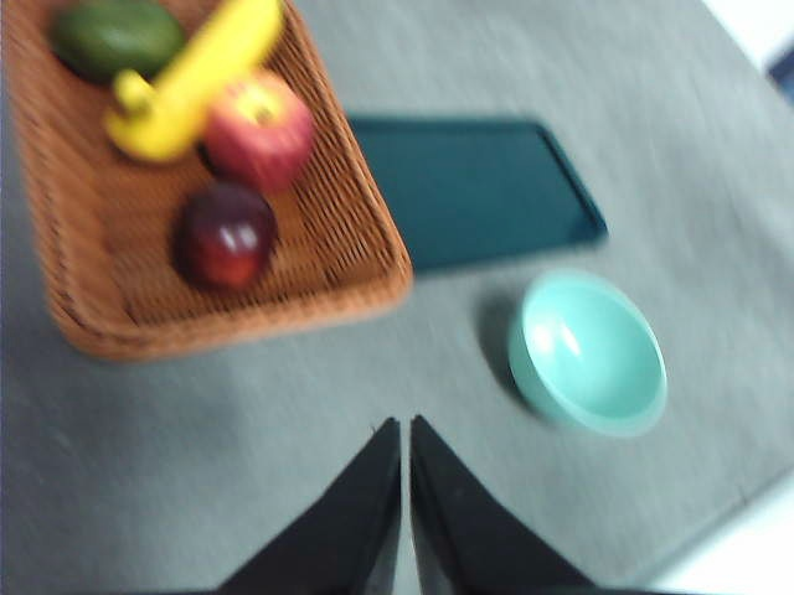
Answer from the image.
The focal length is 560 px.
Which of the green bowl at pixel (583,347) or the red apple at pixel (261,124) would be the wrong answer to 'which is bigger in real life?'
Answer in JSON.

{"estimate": "the red apple"}

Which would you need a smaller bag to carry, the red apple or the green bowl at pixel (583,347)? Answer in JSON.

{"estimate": "the red apple"}

